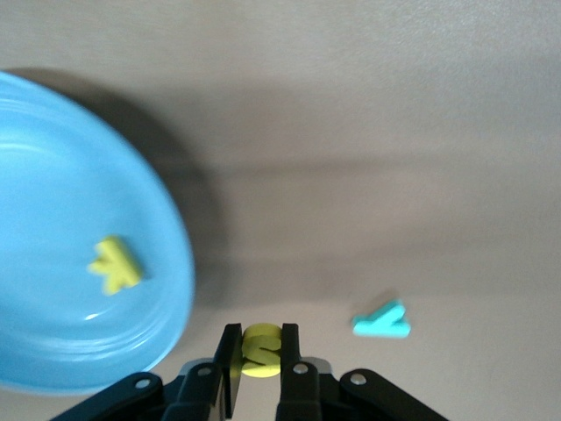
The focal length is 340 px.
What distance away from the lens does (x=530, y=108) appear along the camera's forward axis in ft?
0.538

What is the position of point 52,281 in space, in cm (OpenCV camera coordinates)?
(-14.5, 4.2, 21.1)

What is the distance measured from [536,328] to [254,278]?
18.4 cm

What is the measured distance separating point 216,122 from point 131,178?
0.177 ft

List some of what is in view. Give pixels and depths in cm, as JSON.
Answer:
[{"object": "blue plate", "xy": [53, 194], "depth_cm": 18.7}]

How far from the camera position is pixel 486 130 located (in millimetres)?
169

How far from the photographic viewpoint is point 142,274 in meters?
0.204

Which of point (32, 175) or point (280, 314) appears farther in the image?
point (280, 314)

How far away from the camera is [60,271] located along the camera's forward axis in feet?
0.681

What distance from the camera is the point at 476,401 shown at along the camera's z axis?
0.246m

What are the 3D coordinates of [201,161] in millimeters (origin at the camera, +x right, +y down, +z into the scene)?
(-44, -28, 181)

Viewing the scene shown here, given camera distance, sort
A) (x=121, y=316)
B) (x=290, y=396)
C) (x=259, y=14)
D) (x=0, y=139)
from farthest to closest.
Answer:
(x=121, y=316)
(x=0, y=139)
(x=259, y=14)
(x=290, y=396)

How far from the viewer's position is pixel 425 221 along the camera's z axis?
0.624ft

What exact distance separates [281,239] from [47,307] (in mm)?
161

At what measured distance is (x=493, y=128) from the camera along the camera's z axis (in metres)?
0.169

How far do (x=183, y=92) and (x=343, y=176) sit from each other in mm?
92

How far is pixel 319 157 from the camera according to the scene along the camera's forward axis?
0.178 meters
